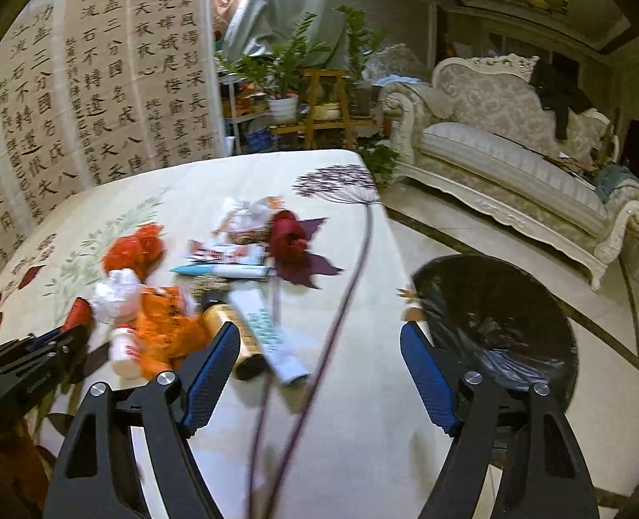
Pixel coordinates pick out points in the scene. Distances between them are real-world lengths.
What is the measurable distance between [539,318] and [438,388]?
365 mm

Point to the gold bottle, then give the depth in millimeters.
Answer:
[247, 343], 149 millimeters

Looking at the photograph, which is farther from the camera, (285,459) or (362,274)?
(362,274)

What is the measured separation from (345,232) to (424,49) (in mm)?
4770

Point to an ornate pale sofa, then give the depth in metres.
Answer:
(510,156), 1.049 metres

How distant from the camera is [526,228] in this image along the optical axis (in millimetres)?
1142

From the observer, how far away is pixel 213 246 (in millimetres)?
224

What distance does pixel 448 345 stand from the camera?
287 millimetres

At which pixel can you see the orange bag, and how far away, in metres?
(165, 324), 0.142 metres

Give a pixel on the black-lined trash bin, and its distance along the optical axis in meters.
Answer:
(501, 324), 0.343 meters

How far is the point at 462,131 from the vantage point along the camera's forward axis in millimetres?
1229

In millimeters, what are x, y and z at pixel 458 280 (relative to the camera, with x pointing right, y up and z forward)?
(205, -31, 344)

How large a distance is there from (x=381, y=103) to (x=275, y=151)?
2.498ft

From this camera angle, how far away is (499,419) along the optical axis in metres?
0.05

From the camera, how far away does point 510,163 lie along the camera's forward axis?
1.04 meters

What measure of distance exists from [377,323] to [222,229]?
0.540 feet

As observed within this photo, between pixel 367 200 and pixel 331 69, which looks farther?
pixel 331 69

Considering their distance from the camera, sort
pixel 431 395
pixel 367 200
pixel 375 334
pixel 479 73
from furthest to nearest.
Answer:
1. pixel 479 73
2. pixel 367 200
3. pixel 375 334
4. pixel 431 395

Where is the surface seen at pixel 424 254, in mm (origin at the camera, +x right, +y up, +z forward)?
(502, 25, 1177)

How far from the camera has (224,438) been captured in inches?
4.70

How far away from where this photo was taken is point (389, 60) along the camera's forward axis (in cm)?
247.9
